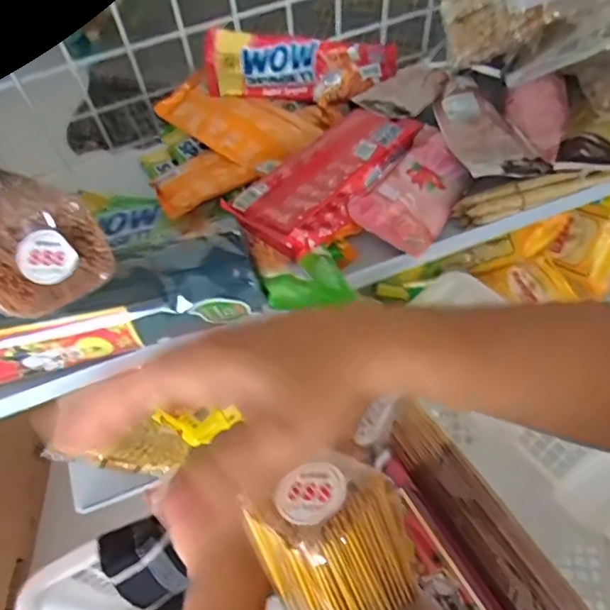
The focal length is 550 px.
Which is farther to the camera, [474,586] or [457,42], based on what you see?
[457,42]

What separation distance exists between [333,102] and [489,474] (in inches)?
18.67

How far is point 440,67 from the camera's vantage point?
66.2 centimetres

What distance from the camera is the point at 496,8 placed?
24.38 inches

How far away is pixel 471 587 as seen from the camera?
497mm

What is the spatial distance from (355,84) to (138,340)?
42.0cm

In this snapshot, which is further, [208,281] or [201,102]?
[201,102]

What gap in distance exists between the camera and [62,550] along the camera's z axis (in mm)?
1249

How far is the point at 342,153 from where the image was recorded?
58.2 centimetres

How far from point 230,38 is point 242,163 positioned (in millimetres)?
162

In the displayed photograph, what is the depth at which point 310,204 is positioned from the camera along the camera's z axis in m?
0.519

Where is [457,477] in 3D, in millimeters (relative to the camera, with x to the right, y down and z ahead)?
(150, 170, 542)

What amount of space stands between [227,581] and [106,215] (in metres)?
0.410

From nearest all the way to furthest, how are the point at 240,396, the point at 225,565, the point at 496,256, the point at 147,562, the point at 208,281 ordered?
the point at 240,396 → the point at 225,565 → the point at 147,562 → the point at 208,281 → the point at 496,256

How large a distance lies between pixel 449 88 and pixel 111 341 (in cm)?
47.9

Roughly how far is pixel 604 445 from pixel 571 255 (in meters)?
0.655

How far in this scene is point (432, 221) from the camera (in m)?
0.587

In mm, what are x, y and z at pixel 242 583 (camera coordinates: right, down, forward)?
(-40, 179, 354)

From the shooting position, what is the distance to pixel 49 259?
1.331 feet

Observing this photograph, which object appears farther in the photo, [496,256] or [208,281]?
[496,256]

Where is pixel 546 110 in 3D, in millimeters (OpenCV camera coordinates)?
(269, -217, 613)

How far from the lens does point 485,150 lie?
60.3 centimetres

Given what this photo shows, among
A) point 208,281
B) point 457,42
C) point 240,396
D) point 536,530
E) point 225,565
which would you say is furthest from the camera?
point 457,42
